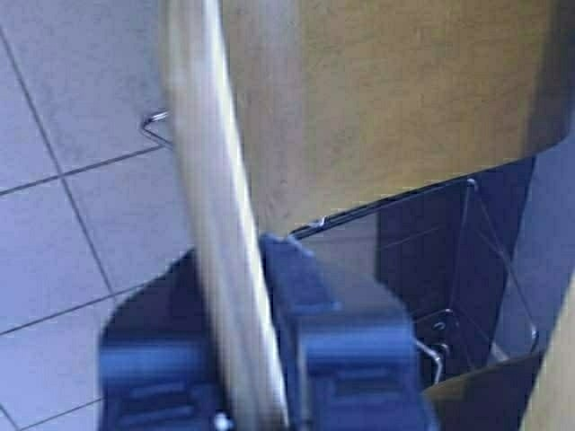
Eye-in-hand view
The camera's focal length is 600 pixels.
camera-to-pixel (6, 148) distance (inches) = 27.7
